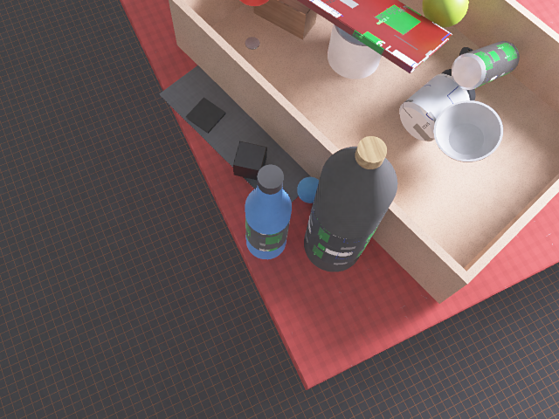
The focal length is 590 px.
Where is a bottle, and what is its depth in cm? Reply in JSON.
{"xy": [267, 215], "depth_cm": 72.3}
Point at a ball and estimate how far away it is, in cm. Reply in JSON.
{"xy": [307, 189], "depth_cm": 87.2}
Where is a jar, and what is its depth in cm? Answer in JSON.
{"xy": [431, 105], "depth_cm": 88.8}
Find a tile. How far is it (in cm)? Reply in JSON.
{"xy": [205, 115], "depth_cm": 94.6}
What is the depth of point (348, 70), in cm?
96.8
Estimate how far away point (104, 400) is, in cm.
142.3
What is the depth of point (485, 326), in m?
1.527
